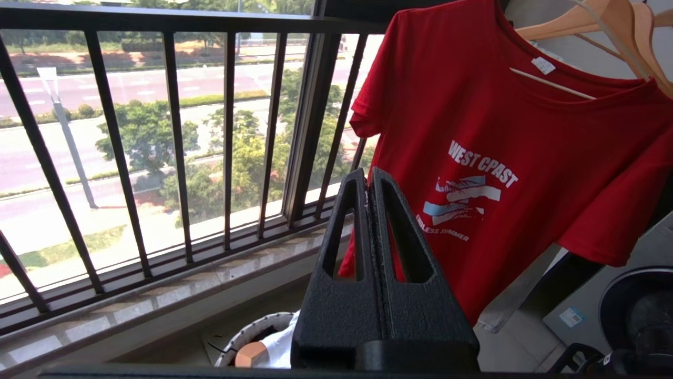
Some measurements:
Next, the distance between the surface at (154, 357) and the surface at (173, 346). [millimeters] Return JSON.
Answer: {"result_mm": 63}
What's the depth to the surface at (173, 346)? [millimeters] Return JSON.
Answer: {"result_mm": 1173}
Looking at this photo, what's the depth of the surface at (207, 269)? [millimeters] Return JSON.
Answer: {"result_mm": 1165}
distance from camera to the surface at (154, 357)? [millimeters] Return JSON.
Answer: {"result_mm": 1134}
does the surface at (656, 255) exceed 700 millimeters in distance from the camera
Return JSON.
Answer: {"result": true}
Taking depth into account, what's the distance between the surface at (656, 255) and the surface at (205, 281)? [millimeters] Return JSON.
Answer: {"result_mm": 1537}
